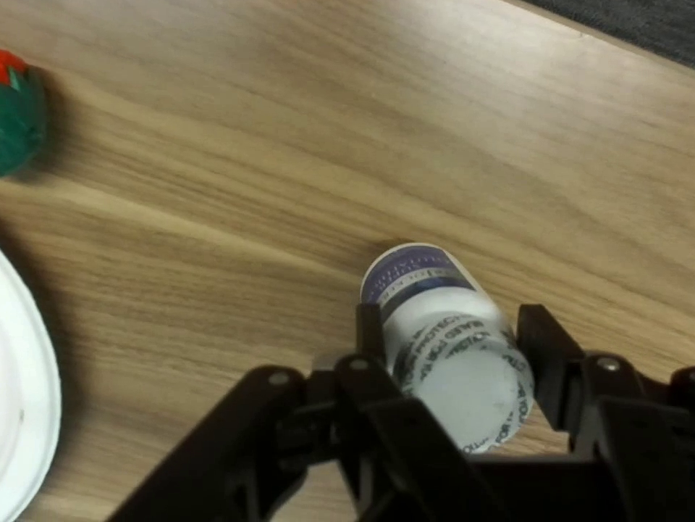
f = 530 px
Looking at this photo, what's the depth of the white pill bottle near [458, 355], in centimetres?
14.9 centimetres.
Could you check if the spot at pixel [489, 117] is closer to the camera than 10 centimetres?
No.
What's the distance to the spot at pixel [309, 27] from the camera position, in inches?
8.1 inches.
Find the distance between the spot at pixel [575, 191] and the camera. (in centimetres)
23.2 centimetres.
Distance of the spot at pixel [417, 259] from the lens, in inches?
7.9 inches.
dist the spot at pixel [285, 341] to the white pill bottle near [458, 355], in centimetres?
11.7 centimetres.
